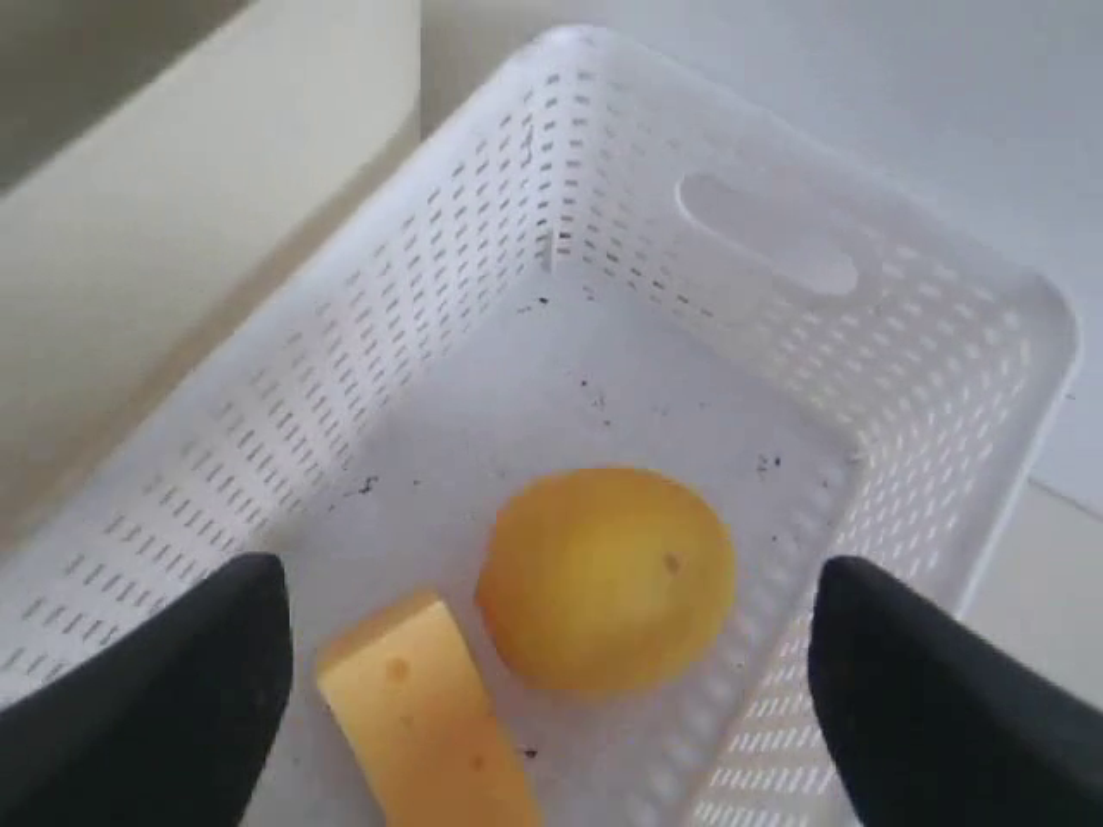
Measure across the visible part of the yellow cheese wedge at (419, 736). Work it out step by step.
Actual span ≈ 3.2 cm
Opposite edges: (360, 765), (491, 702)
Span in pixels = √((491 − 360)² + (765 − 702)²) = 145 px
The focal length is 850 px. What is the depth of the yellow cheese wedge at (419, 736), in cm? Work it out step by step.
Distance from the camera = focal length × actual span / span in pixels = 850 × 3.2 / 145 = 18.8 cm
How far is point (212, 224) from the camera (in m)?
0.159
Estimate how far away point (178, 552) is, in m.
0.190
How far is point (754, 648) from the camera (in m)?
0.237
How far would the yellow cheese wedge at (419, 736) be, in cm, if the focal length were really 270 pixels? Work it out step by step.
Distance from the camera = focal length × actual span / span in pixels = 270 × 3.2 / 145 = 6.0 cm
